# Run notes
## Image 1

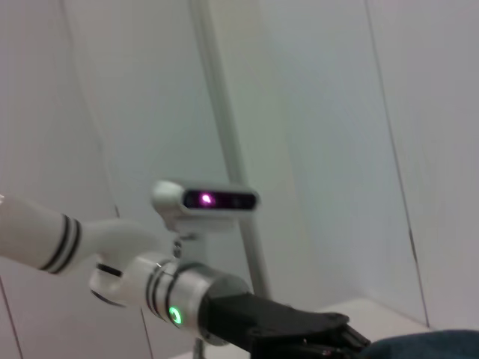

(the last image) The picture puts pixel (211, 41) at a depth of 1.16m.
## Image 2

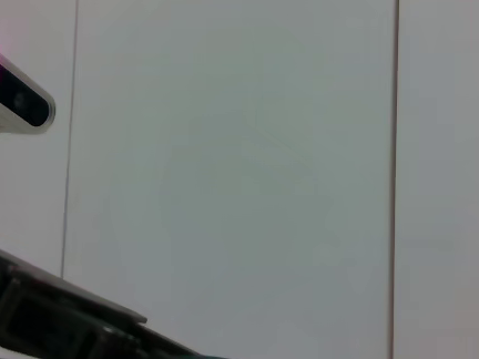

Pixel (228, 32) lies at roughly 0.58m from the camera.
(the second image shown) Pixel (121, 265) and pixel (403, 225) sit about 0.29m from each other.
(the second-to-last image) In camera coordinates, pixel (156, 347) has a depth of 1.23m.
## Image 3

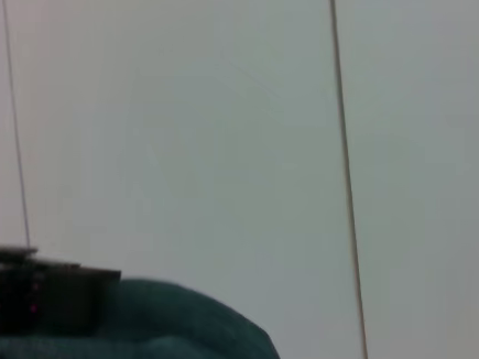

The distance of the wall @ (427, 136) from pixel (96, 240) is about 0.33m.
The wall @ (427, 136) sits 0.44m from the camera.
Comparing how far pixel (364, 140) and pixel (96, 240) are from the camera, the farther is pixel (96, 240).
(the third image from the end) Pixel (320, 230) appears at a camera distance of 0.91m.
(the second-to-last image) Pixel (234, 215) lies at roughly 0.57m from the camera.
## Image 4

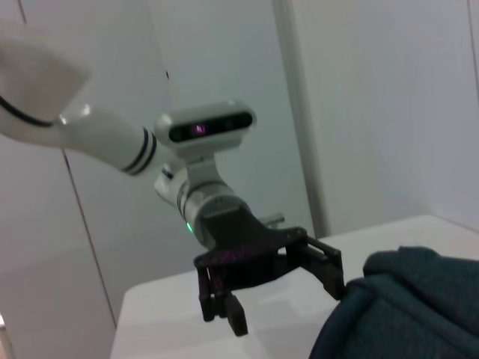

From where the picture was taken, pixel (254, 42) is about 1.16m away.
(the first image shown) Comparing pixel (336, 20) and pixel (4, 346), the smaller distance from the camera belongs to pixel (336, 20).
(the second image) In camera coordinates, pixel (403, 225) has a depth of 0.48m.
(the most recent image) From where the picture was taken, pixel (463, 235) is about 0.72m away.
